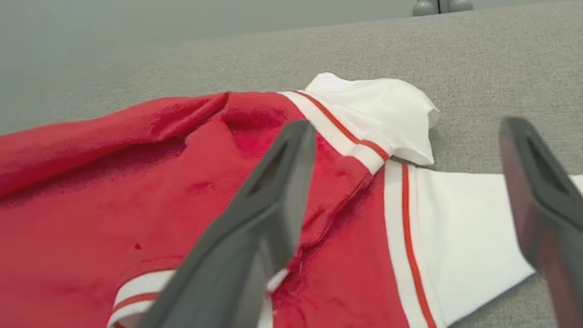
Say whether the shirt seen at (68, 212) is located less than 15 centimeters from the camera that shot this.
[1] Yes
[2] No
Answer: 2
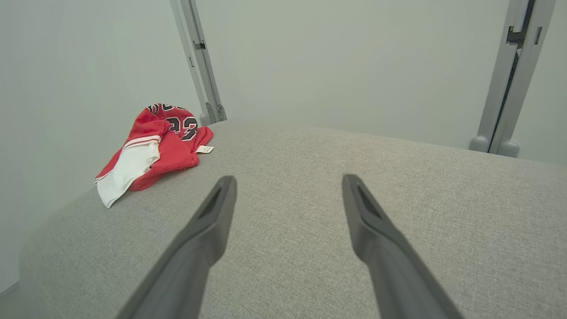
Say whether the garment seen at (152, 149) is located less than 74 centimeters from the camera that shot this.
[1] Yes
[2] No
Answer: 1
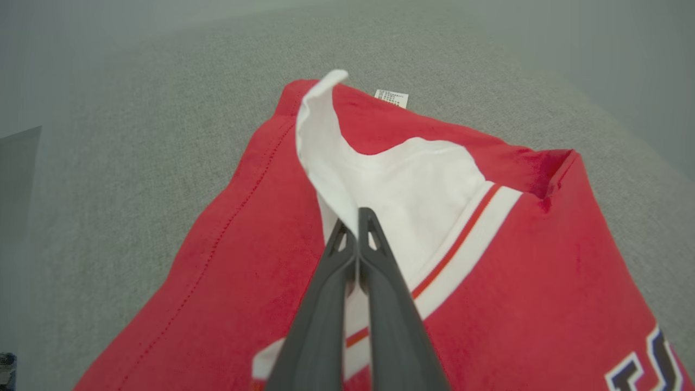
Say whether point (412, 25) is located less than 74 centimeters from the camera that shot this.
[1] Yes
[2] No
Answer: 1
